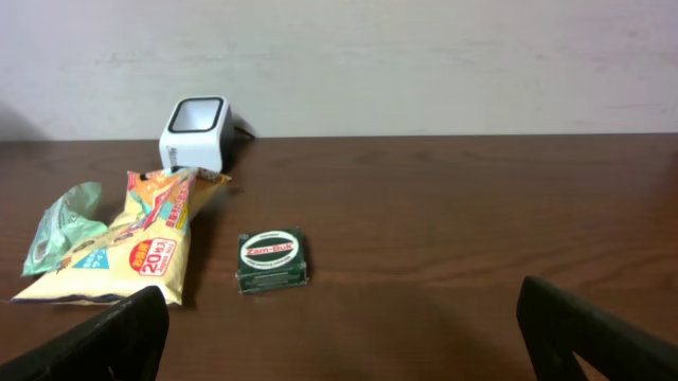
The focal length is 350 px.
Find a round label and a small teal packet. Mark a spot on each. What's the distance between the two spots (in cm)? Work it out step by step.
Round label: pixel (269, 250), depth ≈ 32.6 cm
Small teal packet: pixel (67, 227), depth ≈ 34.5 cm
Offset in the image plane ≈ 21.0 cm
Depth offset = 34.5 − 32.6 = 1.9 cm
Distance = √(offset in the image plane² + depth offset²) = √(21.0² + 1.9²) = 21.1 cm
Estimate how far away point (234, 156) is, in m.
0.564
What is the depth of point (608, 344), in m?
0.064
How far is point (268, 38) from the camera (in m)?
0.535
